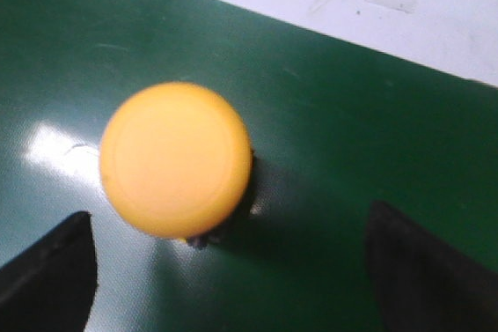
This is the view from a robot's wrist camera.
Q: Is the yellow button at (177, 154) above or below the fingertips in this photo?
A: above
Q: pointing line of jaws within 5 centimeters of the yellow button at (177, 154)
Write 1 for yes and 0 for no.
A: 1
